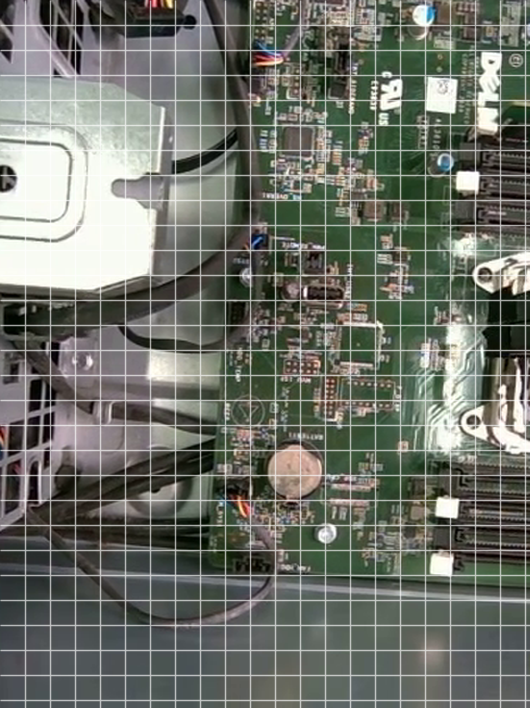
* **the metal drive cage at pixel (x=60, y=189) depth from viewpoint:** 0.130 m
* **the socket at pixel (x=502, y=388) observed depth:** 0.202 m
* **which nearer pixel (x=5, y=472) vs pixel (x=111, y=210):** pixel (x=111, y=210)
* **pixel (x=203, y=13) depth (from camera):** 0.224 m
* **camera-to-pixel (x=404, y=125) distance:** 0.209 m
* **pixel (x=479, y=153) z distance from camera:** 0.190 m
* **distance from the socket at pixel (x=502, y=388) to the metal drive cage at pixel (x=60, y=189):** 0.160 m
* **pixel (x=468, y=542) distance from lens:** 0.207 m
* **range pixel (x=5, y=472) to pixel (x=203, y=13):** 0.187 m
